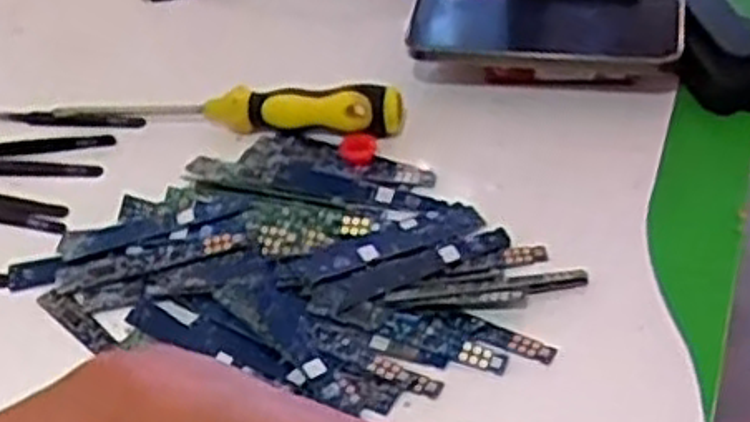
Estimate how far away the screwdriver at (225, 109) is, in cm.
57.4
